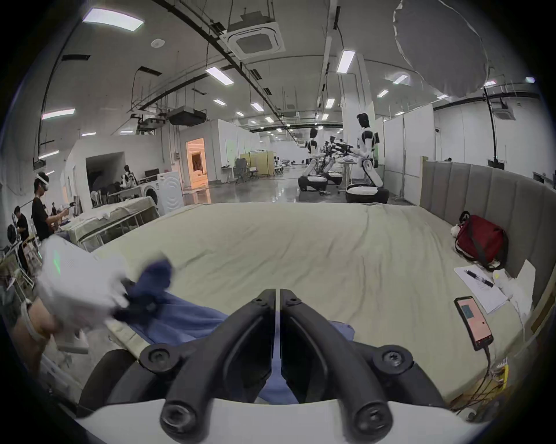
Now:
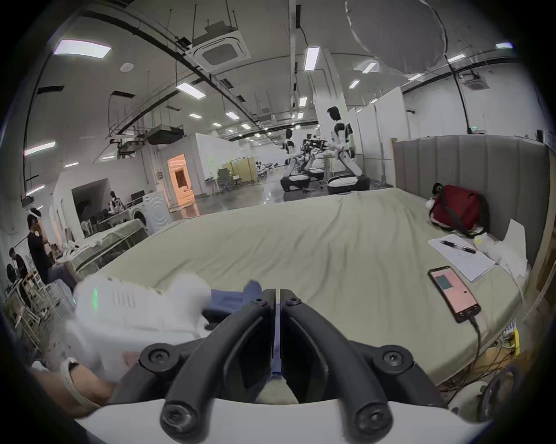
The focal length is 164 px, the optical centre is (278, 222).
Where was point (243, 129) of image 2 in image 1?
[266, 121]
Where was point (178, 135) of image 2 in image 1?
[200, 119]
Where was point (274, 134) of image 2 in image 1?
[295, 131]
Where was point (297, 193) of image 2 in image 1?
[314, 194]
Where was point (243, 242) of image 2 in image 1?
[269, 242]
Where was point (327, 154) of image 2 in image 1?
[348, 159]
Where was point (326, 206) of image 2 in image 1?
[354, 215]
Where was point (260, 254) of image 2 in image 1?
[289, 258]
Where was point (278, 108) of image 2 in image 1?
[304, 106]
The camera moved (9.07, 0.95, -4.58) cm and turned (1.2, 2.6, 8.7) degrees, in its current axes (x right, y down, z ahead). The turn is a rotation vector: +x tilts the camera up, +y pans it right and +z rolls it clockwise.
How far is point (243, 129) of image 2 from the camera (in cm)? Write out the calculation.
In image 1: (266, 121)
Lens distortion: too large to triangulate
Estimated depth ≈ 727.9 cm
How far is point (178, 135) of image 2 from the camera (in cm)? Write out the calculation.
In image 1: (200, 119)
Lens distortion: too large to triangulate
Estimated depth ≈ 578.1 cm
